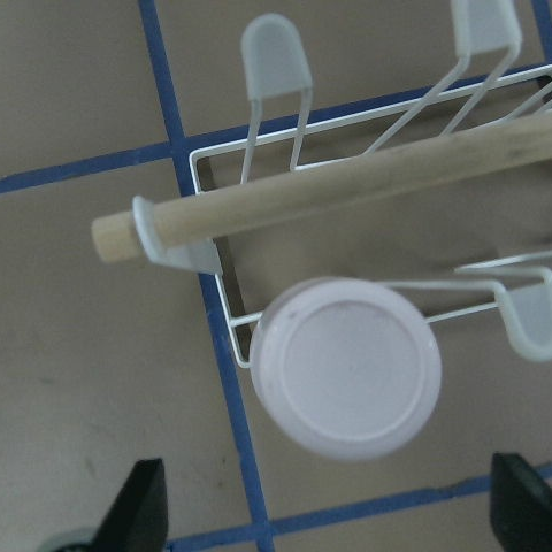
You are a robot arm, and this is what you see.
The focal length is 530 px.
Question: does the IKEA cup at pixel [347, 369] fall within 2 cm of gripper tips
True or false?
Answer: false

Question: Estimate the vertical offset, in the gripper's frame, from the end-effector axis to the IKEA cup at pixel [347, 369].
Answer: up by 2.7 cm

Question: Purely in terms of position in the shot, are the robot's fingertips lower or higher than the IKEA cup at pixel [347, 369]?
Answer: lower

